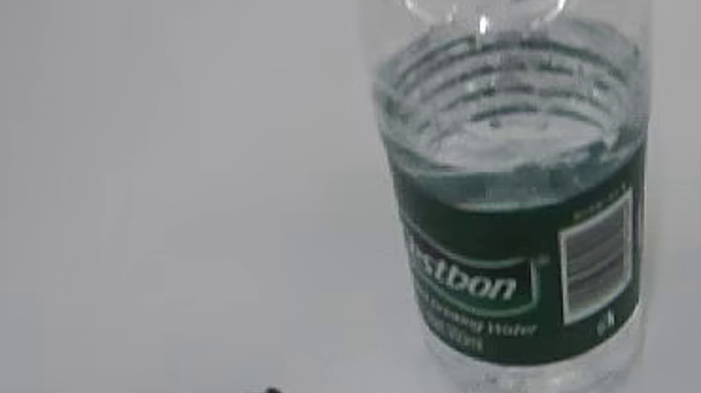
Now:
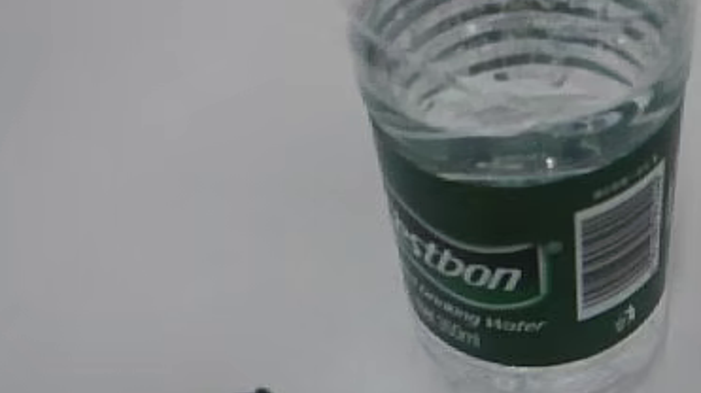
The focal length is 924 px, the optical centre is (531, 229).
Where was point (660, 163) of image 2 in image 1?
[628, 190]
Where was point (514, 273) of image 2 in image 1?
[511, 283]
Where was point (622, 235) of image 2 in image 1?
[599, 250]
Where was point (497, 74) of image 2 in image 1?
[492, 122]
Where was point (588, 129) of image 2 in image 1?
[568, 164]
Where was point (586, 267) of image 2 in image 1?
[570, 278]
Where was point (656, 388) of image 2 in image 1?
[636, 386]
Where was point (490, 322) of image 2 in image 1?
[491, 327]
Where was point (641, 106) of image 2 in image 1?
[609, 145]
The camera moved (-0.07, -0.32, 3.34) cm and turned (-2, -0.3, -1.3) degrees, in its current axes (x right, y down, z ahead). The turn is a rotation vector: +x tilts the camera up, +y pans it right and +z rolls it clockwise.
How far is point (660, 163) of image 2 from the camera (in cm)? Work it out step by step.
Same point in image 1: (628, 190)
Lens distortion: small
Without the rotation = (628, 190) rotated by (2, 0.3, 1.3) degrees = (634, 160)
Parallax in x = 634 - 660 = -26 px
Pixels from centre = 634 - 531 = 103 px
Depth = (focal length · move right - pixels from centre · move ahead) / parallax = (924 · (-0.07) - 103 · 3.34) / (-26) = (-64.68 - 344.02) / (-26) = -408.7 / (-26) = 15.7 cm
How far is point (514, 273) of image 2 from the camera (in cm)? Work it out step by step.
Same point in image 1: (511, 283)
Lens distortion: small
Without the rotation = (511, 283) rotated by (2, 0.3, 1.3) degrees = (515, 250)
Parallax in y = 250 - 273 = -23 px
Pixels from centre = 250 - 229 = 21 px
Depth = (focal length · move down - pixels from centre · move ahead) / parallax = (924 · (-0.32) - 21 · 3.34) / (-23) = (-295.68 - 70.14) / (-23) = -365.82 / (-23) = 15.9 cm
